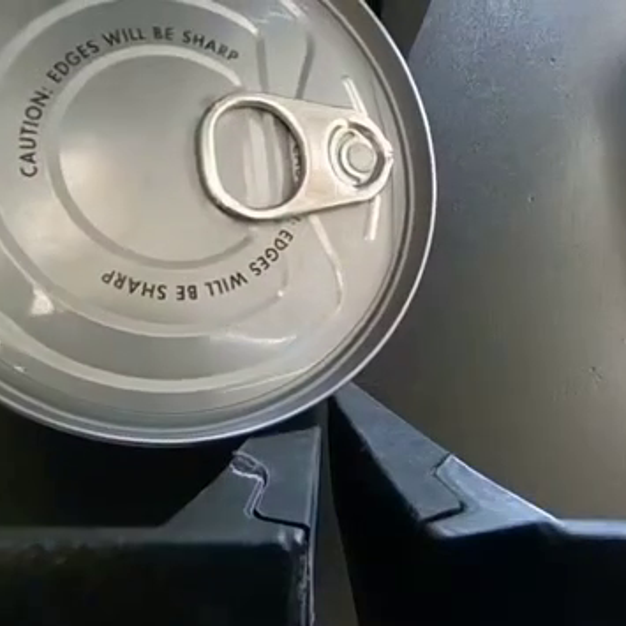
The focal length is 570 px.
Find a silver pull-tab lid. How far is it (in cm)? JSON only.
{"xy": [342, 141], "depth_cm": 8.6}
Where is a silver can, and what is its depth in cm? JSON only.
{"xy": [134, 170], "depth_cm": 7.8}
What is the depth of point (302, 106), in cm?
8.4
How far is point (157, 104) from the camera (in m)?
0.079
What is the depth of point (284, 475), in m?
0.068
